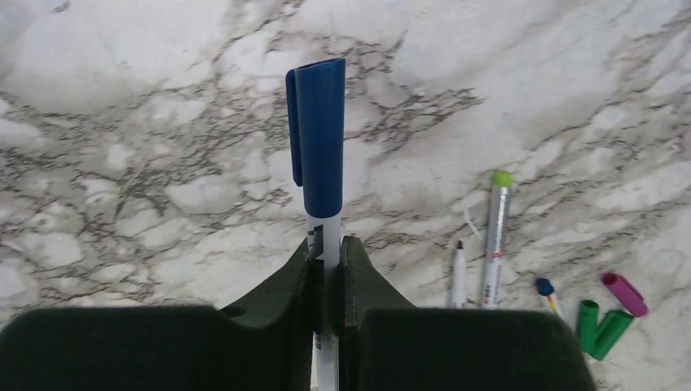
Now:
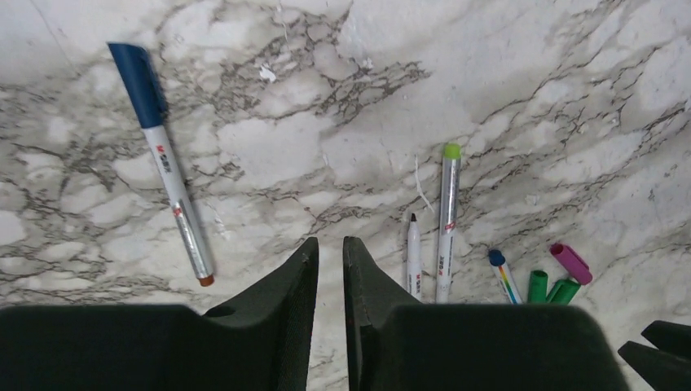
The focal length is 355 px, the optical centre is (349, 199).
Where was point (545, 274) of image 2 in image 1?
[596, 305]
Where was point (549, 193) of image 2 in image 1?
[602, 221]
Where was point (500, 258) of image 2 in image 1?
[548, 287]
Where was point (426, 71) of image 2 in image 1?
[478, 98]
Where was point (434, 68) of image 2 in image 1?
[487, 95]
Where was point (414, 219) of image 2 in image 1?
[460, 246]
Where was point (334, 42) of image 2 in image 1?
[386, 70]
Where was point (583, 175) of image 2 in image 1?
[640, 203]
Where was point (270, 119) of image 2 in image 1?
hidden
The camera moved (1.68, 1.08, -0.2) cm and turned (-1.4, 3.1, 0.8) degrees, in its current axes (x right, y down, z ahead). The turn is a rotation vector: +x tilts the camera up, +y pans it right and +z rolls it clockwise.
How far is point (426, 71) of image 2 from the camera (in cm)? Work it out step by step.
In image 1: (478, 98)
Lens distortion: small
Without the rotation = (478, 98) rotated by (1.4, -3.1, -0.8) degrees = (456, 89)
Shift in x = 456 - 426 = 30 px
Pixels from centre = 456 - 349 = 107 px
Depth = (focal length * move right - pixels from centre * move ahead) / shift = (355 * 1.68 - 107 * (-0.2)) / 30 = (596.4 - (-21.4)) / 30 = 617.8 / 30 = 20.6 cm
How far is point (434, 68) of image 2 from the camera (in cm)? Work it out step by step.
In image 1: (487, 95)
Lens distortion: small
Without the rotation = (487, 95) rotated by (1.4, -3.1, -0.8) degrees = (465, 86)
Shift in x = 465 - 434 = 31 px
Pixels from centre = 465 - 349 = 116 px
Depth = (focal length * move right - pixels from centre * move ahead) / shift = (355 * 1.68 - 116 * (-0.2)) / 31 = (596.4 - (-23.2)) / 31 = 619.6 / 31 = 20.0 cm
